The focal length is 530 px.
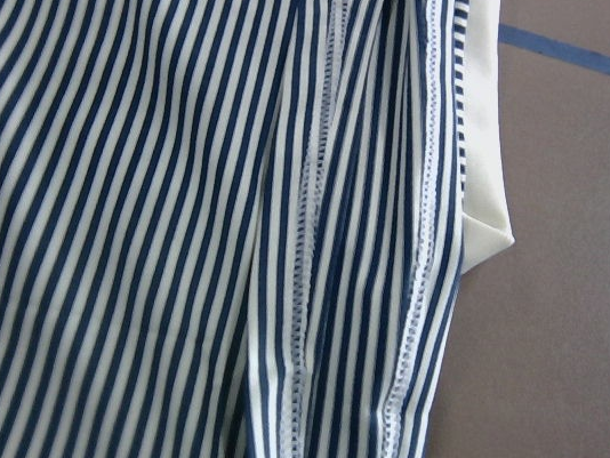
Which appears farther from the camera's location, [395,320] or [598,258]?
[598,258]

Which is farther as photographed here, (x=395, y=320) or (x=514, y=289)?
(x=514, y=289)

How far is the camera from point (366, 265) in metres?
0.180

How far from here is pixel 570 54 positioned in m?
0.238

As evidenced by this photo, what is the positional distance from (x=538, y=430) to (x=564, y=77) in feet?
0.497

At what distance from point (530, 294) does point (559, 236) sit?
0.093 ft

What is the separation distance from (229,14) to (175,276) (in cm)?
10.3

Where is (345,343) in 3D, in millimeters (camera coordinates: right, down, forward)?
(13, 38, 176)

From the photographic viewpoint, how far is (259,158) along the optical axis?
0.189m

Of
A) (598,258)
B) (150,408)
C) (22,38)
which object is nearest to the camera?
(150,408)

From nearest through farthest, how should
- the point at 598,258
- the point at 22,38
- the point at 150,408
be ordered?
the point at 150,408, the point at 22,38, the point at 598,258

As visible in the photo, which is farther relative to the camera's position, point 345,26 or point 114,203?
point 345,26

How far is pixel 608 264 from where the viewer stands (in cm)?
21.4

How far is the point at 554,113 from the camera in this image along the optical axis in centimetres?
22.8

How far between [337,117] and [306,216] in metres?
0.040

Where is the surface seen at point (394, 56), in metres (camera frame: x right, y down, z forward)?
(0.035, -0.067, 0.203)

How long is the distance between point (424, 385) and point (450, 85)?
111mm

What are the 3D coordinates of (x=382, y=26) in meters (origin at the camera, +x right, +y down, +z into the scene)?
(0.031, -0.080, 0.206)

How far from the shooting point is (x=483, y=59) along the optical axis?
0.217m

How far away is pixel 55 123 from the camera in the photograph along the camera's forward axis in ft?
0.604

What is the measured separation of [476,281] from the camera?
0.660 ft

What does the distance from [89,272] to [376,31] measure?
5.44 inches

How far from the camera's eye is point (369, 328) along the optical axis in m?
0.175
